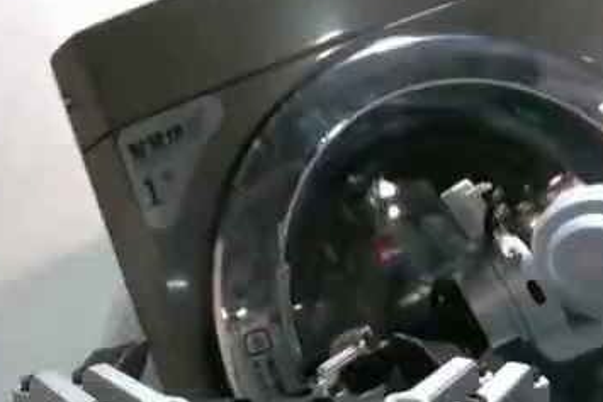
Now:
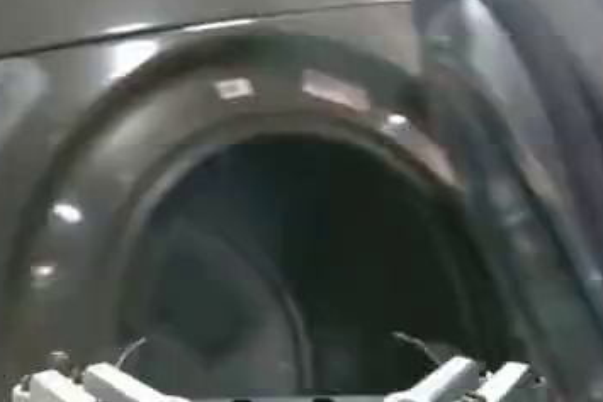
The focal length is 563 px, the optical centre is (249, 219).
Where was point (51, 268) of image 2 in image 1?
[236, 240]
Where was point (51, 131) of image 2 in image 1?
[230, 144]
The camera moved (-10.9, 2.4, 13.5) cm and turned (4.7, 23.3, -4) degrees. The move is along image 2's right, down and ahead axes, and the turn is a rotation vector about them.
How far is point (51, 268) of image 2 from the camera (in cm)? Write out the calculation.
Match in image 1: (236, 240)
Lens distortion: small
Without the rotation = (236, 240) rotated by (-4.7, -23.3, 4) degrees = (-13, 282)
Parallax in x = -13 − 51 = -64 px
Pixels from centre = -13 − 249 = -262 px
Depth = (focal length × move right − pixels from centre × move ahead) / parallax = (563 × (-10.9) − (-262) × 13.5) / (-64) = (-6136.7 − (-3537)) / (-64) = -2599.7 / (-64) = 40.6 cm
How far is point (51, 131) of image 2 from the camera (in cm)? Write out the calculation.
Match in image 1: (230, 144)
Lens distortion: small
Without the rotation = (230, 144) rotated by (-4.7, -23.3, 4) degrees = (-11, 176)
Parallax in x = -11 − 51 = -62 px
Pixels from centre = -11 − 249 = -260 px
Depth = (focal length × move right − pixels from centre × move ahead) / parallax = (563 × (-10.9) − (-260) × 13.5) / (-62) = (-6136.7 − (-3510)) / (-62) = -2626.7 / (-62) = 42.4 cm
